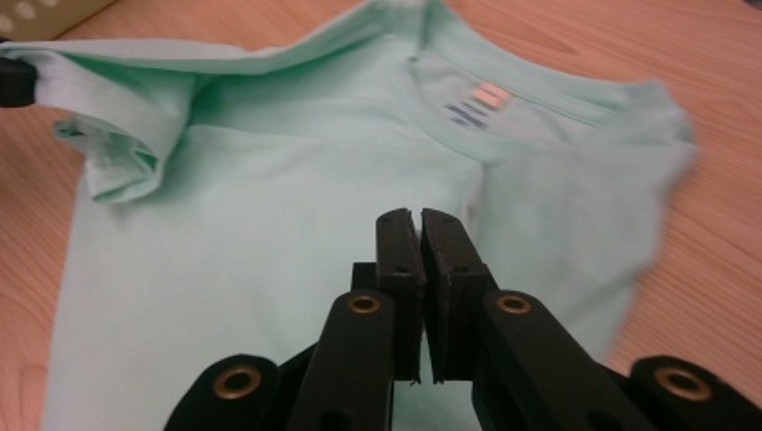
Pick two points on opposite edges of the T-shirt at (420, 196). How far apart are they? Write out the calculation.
Real size ≈ 26.4 cm
Endpoints: (70, 237), (684, 166)
Size in pixels = √((684 - 70)² + (237 - 166)²) = 618 px
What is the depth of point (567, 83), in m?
0.183
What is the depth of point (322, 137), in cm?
19.1
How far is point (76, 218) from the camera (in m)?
0.187
